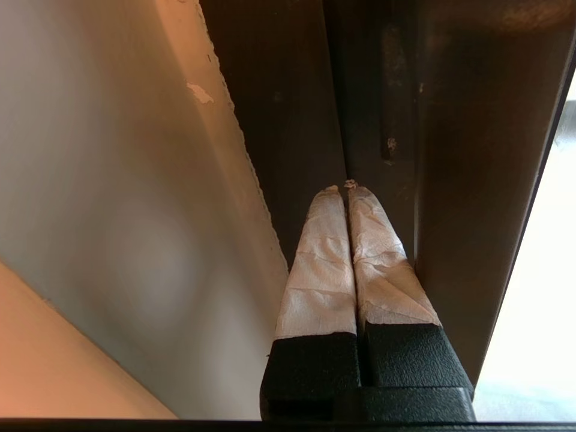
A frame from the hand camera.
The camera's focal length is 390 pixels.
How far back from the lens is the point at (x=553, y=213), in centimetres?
139 centimetres
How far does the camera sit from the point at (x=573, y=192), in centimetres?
144 centimetres
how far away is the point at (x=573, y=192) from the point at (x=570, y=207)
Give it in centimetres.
9 centimetres
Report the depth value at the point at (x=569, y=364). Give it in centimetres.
99 centimetres
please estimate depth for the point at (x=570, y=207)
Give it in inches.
55 inches
